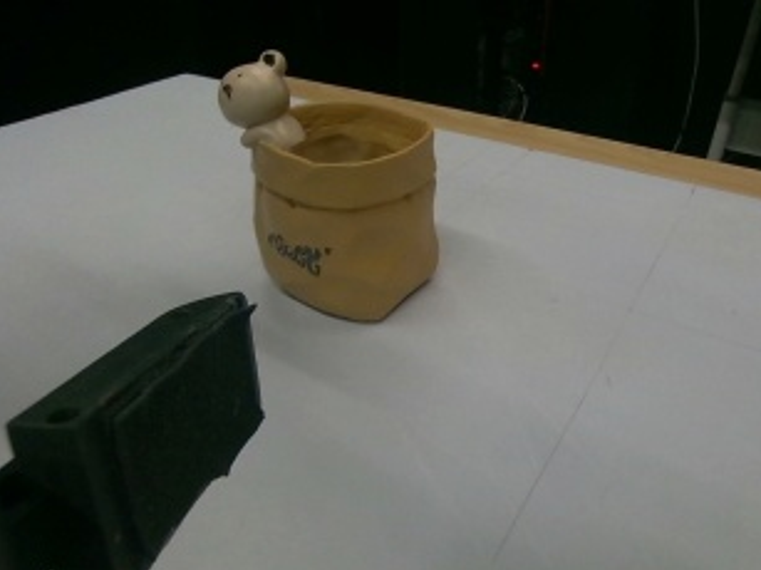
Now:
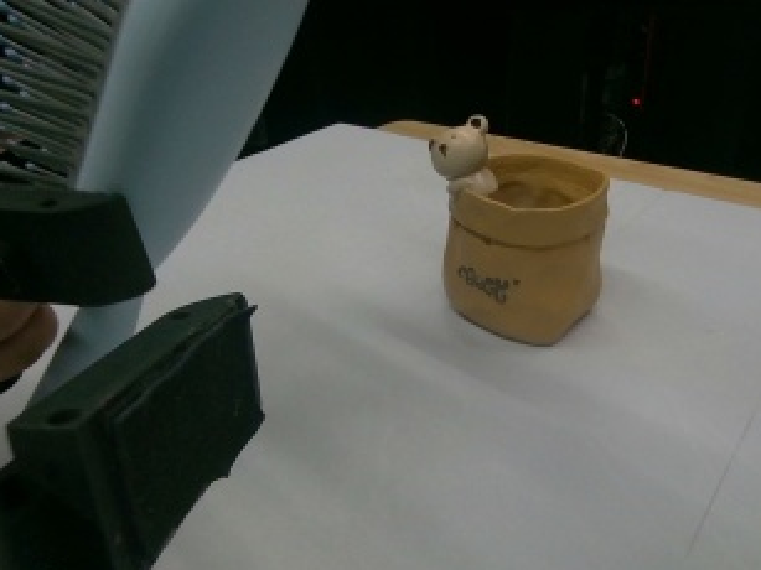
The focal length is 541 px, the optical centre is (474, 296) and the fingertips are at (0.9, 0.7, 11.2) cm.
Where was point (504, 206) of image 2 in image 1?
[302, 161]
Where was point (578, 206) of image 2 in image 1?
[390, 160]
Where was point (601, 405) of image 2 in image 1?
[424, 388]
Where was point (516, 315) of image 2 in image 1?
[334, 289]
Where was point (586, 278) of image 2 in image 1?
[415, 244]
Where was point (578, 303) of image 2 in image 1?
[409, 273]
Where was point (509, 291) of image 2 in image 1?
[321, 261]
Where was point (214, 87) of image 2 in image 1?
out of view
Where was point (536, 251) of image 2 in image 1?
[345, 214]
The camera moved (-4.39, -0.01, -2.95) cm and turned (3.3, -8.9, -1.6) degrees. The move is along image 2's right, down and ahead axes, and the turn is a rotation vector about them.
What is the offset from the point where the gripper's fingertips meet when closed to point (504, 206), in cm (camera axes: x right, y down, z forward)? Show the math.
Same point in image 1: (302, 161)
Lens distortion: small
Without the rotation = (302, 161) rotated by (-3.3, 8.9, 1.6) degrees = (396, 194)
Parallax in x = 396 - 504 = -108 px
Pixels from centre = 396 - 474 = -78 px
Depth = (focal length * move right - pixels from centre * move ahead) / parallax = (541 * (-4.39) - (-78) * (-2.95)) / (-108) = (-2374.99 - 230.1) / (-108) = -2605.09 / (-108) = 24.1 cm
Right of the camera = (x - centre x) * depth / focal length = (504 - 474) * 24.1 / 541 = 1.3 cm
Down from the camera = (y - centre y) * depth / focal length = (206 - 296) * 24.1 / 541 = -4.0 cm
From the fingertips = (right, down, depth) - fingertips = (1.3, -4.0, 24.1) - (0.9, 0.7, 11.2) = (0.4, -4.7, 12.9) cm
Between the fingers? no
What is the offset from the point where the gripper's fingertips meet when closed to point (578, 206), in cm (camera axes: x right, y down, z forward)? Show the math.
Same point in image 1: (390, 160)
Lens distortion: small
Without the rotation = (390, 160) rotated by (-3.3, 8.9, 1.6) degrees = (479, 193)
Parallax in x = 479 - 578 = -99 px
Pixels from centre = 479 - 474 = 5 px
Depth = (focal length * move right - pixels from centre * move ahead) / parallax = (541 * (-4.39) - 5 * (-2.95)) / (-99) = (-2374.99 - (-14.75)) / (-99) = -2360.24 / (-99) = 23.8 cm
Right of the camera = (x - centre x) * depth / focal length = (578 - 474) * 23.8 / 541 = 4.6 cm
Down from the camera = (y - centre y) * depth / focal length = (206 - 296) * 23.8 / 541 = -4.0 cm
From the fingertips = (right, down, depth) - fingertips = (4.6, -4.0, 23.8) - (0.9, 0.7, 11.2) = (3.7, -4.7, 12.6) cm
Between the fingers? no
